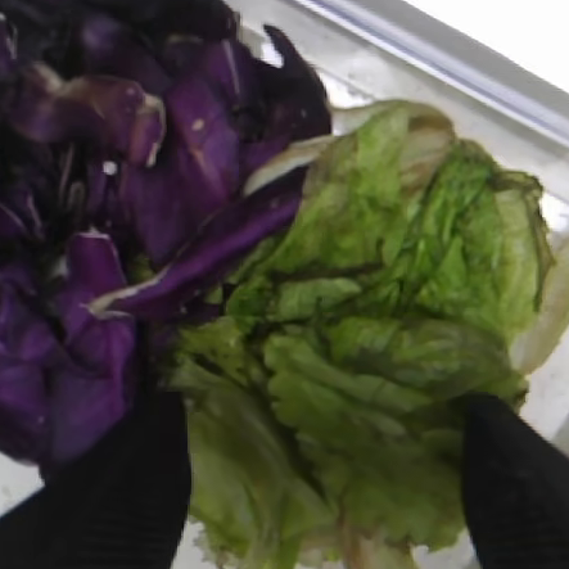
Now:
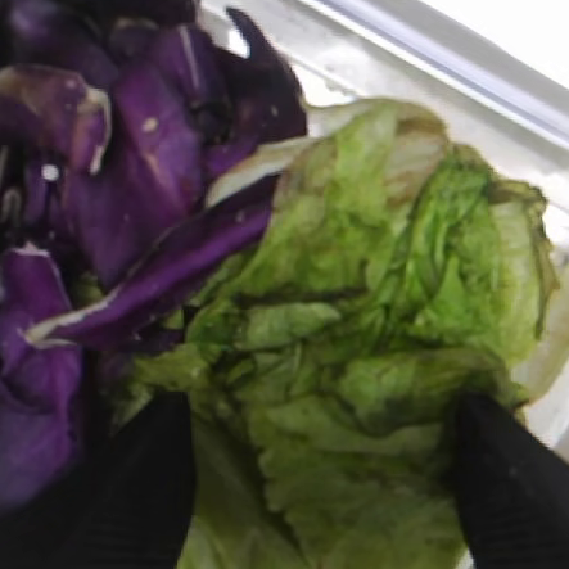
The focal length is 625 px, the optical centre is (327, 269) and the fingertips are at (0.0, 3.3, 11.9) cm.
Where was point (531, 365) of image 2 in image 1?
[530, 337]
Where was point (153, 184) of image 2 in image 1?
[199, 176]
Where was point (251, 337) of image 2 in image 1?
[282, 309]
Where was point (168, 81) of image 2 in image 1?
[214, 88]
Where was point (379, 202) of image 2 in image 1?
[394, 189]
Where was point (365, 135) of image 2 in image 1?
[382, 132]
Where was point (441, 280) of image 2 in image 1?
[444, 255]
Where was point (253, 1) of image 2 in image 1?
[287, 19]
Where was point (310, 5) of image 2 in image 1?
[335, 22]
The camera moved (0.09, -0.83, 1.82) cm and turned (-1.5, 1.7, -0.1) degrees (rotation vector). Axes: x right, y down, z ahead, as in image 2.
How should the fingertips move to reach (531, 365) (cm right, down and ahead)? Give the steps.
In image 1: (530, 337)
Lens distortion: small
Corrected for the turn = (530, 337) rotated by (1.5, -1.7, 0.1) degrees = (509, 320)
Shift in y = 320 - 365 = -45 px
Pixels from centre = 320 - 269 = 51 px
Depth = (focal length * move down - pixels from centre * move ahead) / shift = (625 * (-0.83) - 51 * 1.82) / (-45) = (-518.75 - 92.82) / (-45) = -611.57 / (-45) = 13.6 cm
Right of the camera = (x - centre x) * depth / focal length = (531 - 327) * 13.6 / 625 = 4.4 cm
Down from the camera = (y - centre y) * depth / focal length = (365 - 269) * 13.6 / 625 = 2.1 cm
Offset = (right, down, depth) - fingertips = (4.4, 2.1, 13.6) - (0.0, 3.3, 11.9) = (4.4, -1.2, 1.7) cm
Is that point where the fingertips would close? no
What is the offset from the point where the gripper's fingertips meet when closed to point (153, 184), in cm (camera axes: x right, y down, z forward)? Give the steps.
In image 1: (199, 176)
Lens distortion: small
Corrected for the turn = (199, 176) rotated by (1.5, -1.7, 0.1) degrees = (179, 158)
Shift in x = 179 - 153 = 26 px
Pixels from centre = 179 - 327 = -148 px
Depth = (focal length * move right - pixels from centre * move ahead) / shift = (625 * 0.09 - (-148) * 1.82) / 26 = (56.25 - (-269.36)) / 26 = 325.61 / 26 = 12.5 cm
Right of the camera = (x - centre x) * depth / focal length = (153 - 327) * 12.5 / 625 = -3.5 cm
Down from the camera = (y - centre y) * depth / focal length = (184 - 269) * 12.5 / 625 = -1.7 cm
Offset = (right, down, depth) - fingertips = (-3.5, -1.7, 12.5) - (0.0, 3.3, 11.9) = (-3.5, -5.0, 0.6) cm
Is that point where the fingertips would close? no
